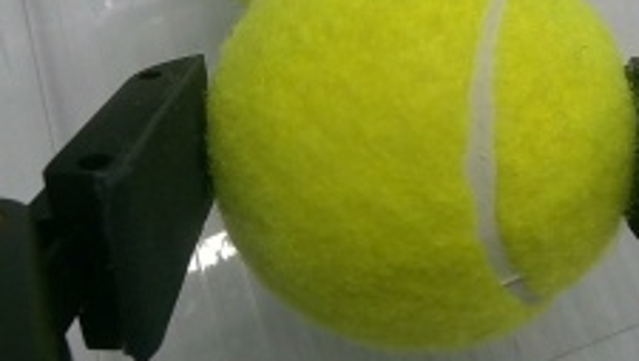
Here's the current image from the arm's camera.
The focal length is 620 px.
[request] please estimate depth for the spot at pixel 120,160
[reply] About 7.9 cm.
[request] please estimate depth for the spot at pixel 188,98
[reply] About 9.9 cm.
[request] please estimate depth for the spot at pixel 21,55
[reply] About 18.5 cm.
[request] please estimate depth for the spot at pixel 296,135
[reply] About 8.9 cm.
[request] please estimate depth for the fuzzy yellow tennis ball seen at 421,137
[reply] About 8.3 cm.
[request] please estimate depth for the spot at pixel 506,220
[reply] About 8.4 cm.
[request] Guess how far the spot at pixel 149,254 is from the lens.
[reply] About 8.5 cm.
